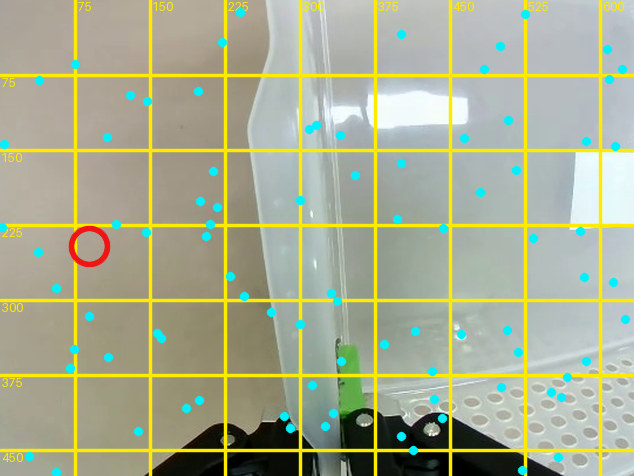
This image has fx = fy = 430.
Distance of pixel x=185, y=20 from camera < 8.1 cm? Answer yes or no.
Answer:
No
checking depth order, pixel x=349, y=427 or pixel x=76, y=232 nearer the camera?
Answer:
pixel x=349, y=427
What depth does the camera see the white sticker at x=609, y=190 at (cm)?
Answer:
16.3
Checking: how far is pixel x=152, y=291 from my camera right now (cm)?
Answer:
18.9
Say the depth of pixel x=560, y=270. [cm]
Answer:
17.5
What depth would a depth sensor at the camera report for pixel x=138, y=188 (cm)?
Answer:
17.4
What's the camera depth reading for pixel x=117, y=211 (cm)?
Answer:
17.7
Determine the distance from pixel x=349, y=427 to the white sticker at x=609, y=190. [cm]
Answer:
15.8
